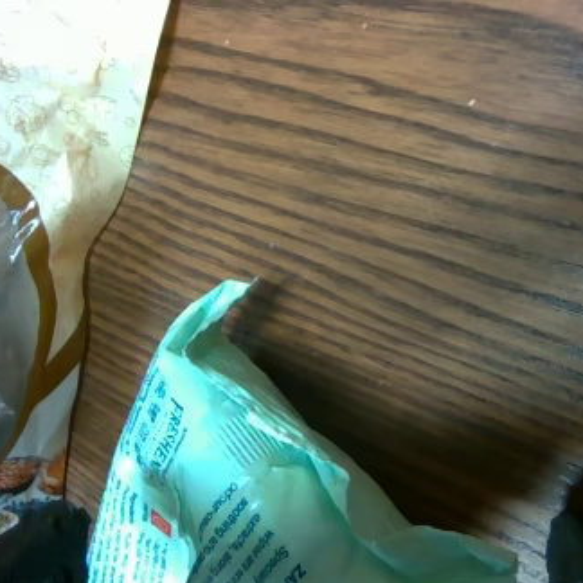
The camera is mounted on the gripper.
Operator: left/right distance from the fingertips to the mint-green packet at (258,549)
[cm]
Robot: About 1.1 centimeters to the left, I think.
